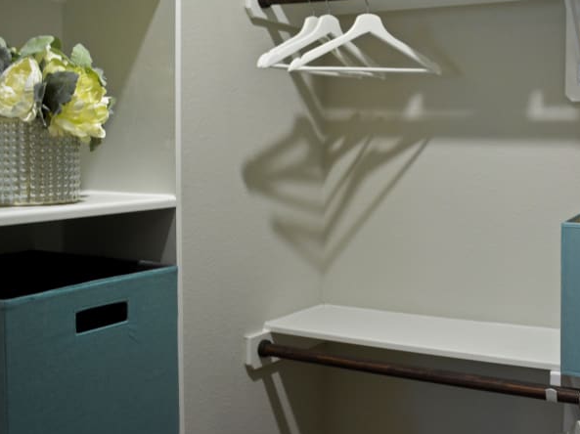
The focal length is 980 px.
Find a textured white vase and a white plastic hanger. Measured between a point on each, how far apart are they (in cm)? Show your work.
Textured white vase: at (25, 163), depth ≈ 146.5 cm
White plastic hanger: at (359, 30), depth ≈ 200.2 cm
Offset in the image plane ≈ 54.2 cm
Depth offset = 200.2 − 146.5 = 53.7 cm
Total distance = √(offset in the image plane² + depth offset²) = √(54.2² + 53.7²) = 76.3 cm
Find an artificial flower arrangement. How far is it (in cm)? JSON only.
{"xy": [33, 85], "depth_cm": 144.1}
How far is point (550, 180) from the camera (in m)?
2.133
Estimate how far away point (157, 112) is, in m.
1.623
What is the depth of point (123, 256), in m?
1.659
